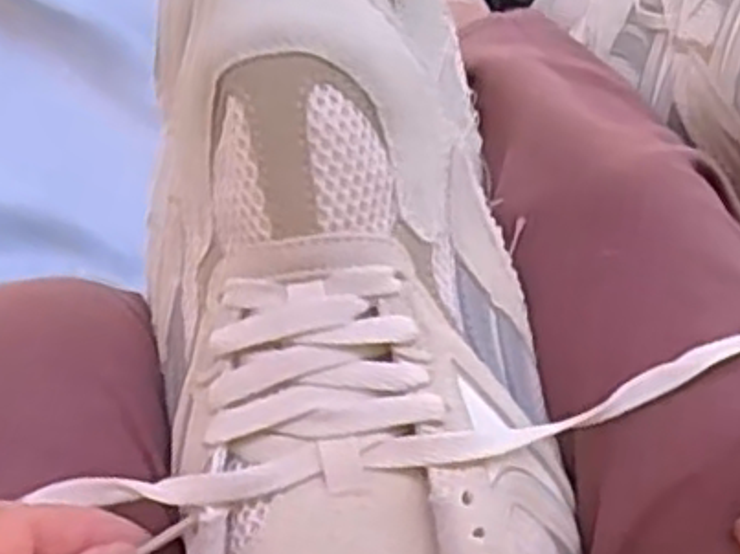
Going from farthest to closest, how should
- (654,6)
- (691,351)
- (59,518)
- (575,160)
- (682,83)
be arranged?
(654,6) > (682,83) > (575,160) > (691,351) > (59,518)

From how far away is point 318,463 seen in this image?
0.955 ft

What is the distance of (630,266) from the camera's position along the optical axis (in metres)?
0.34

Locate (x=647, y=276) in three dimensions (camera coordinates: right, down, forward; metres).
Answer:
(0.088, 0.000, 0.339)

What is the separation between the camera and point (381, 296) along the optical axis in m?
0.30

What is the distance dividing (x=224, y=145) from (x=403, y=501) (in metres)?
0.11

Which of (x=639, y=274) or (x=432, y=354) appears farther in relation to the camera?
(x=639, y=274)

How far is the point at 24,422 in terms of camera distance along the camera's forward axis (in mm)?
315

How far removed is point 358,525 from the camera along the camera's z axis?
29.0cm

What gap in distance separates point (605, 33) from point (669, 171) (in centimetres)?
23.8

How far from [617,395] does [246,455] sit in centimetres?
10.8

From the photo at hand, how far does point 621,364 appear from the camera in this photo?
0.32 metres

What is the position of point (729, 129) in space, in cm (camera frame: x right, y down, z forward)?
(15.7, -6.5, 46.3)

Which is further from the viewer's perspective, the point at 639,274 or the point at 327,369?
the point at 639,274

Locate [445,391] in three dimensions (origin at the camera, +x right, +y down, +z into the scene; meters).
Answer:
(0.021, 0.032, 0.300)

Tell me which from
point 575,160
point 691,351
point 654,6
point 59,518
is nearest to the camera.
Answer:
point 59,518

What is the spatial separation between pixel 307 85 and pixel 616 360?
0.404ft

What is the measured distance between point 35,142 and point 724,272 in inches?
22.57

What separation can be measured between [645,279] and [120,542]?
17.3 cm

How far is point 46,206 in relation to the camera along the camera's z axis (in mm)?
775

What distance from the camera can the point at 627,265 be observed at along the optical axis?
0.34 meters

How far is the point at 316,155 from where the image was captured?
293 millimetres
